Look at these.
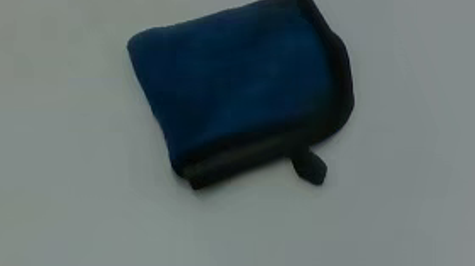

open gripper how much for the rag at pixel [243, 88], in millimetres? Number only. 114
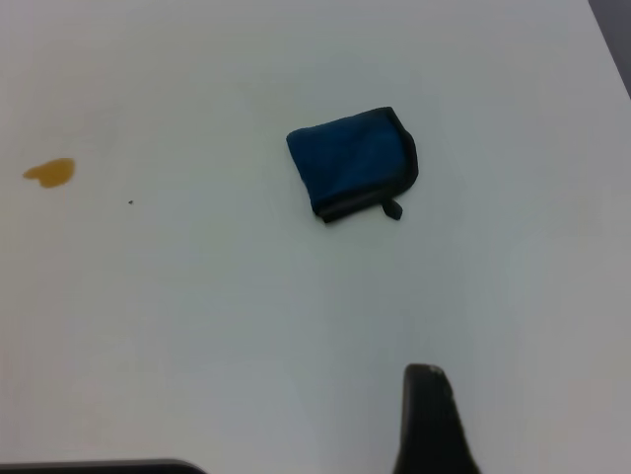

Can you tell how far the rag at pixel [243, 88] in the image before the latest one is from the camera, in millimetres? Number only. 570
